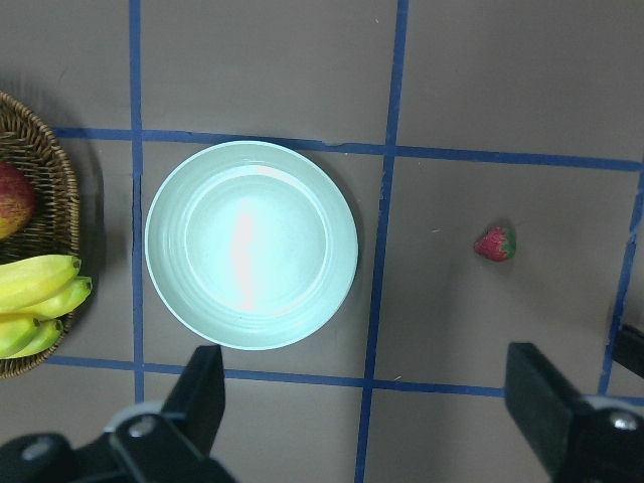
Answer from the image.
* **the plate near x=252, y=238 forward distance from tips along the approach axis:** 0.294 meters.
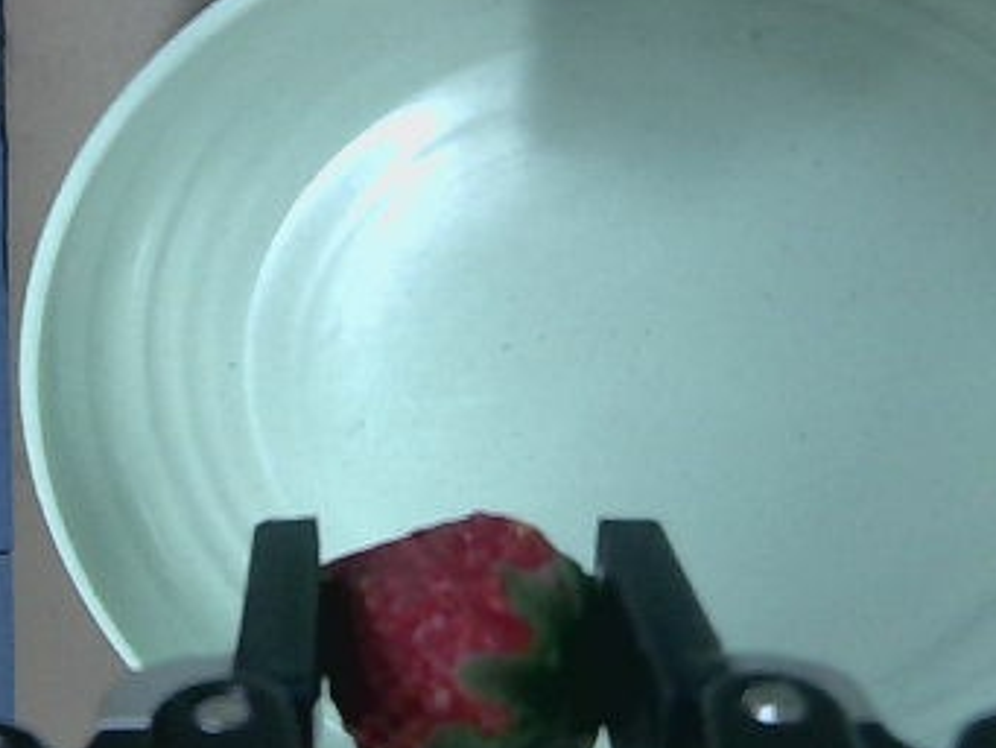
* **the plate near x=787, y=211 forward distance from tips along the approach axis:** 0.045 meters.
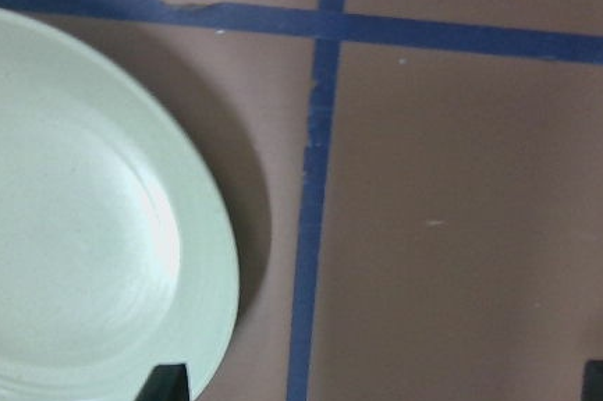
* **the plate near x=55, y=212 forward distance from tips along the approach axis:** 0.107 meters.
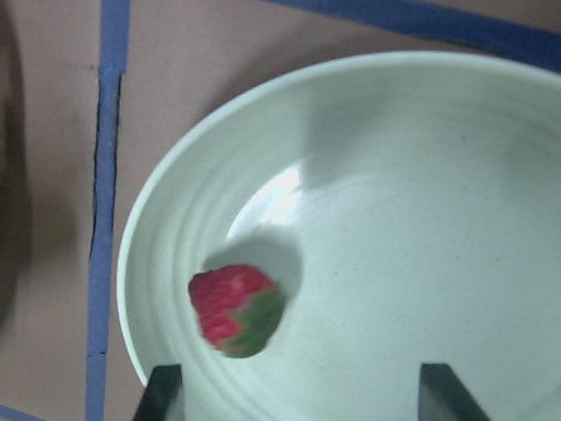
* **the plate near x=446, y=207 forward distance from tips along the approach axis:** 0.051 meters.
